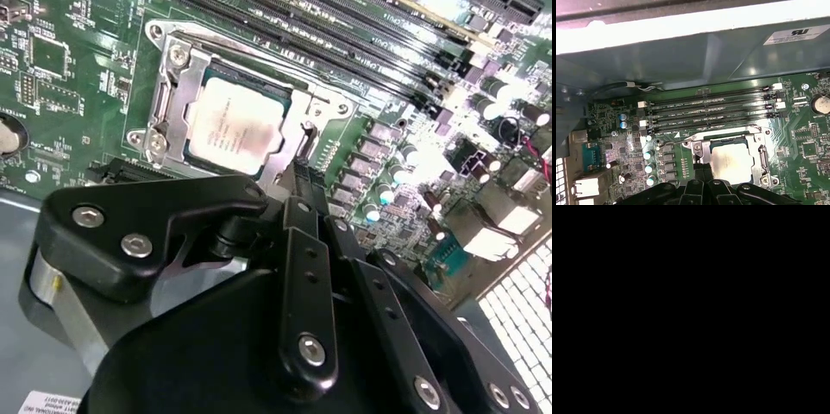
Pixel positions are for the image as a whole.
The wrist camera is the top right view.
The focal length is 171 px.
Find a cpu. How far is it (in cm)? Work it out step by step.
Location: (731, 160)
Edges: (728, 144), (735, 183)
Size in the image = √((735 − 728)² + (183 − 144)²) = 40 px
Physical size ≈ 4.3 cm
Distance = focal length × physical size / size in the image = 171 × 4.3 / 40 = 18.4 cm
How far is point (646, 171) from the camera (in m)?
0.186
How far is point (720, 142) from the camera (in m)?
0.192
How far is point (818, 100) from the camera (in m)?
0.190
